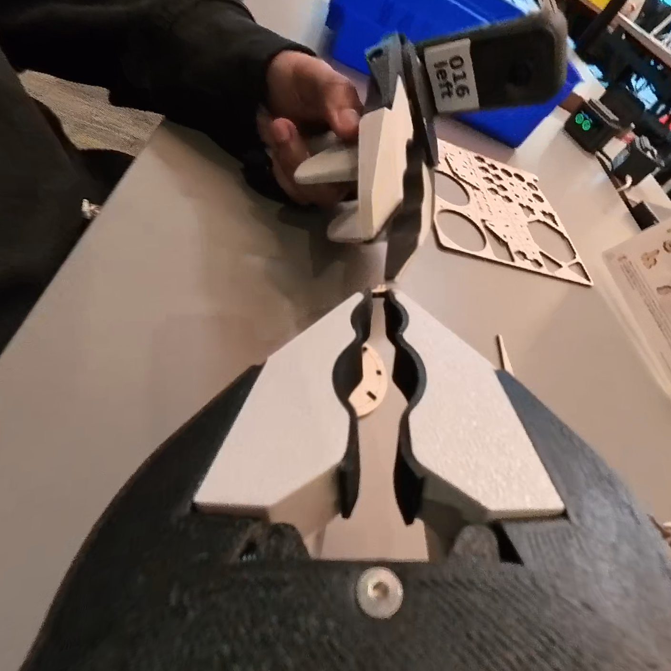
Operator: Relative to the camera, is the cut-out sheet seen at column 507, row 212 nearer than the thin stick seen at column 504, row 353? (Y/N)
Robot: N
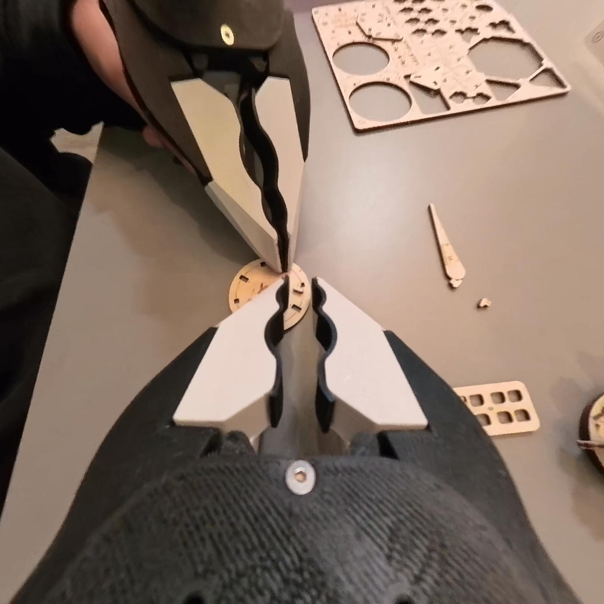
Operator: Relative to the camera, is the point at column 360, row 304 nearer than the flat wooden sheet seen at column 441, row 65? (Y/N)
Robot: Y
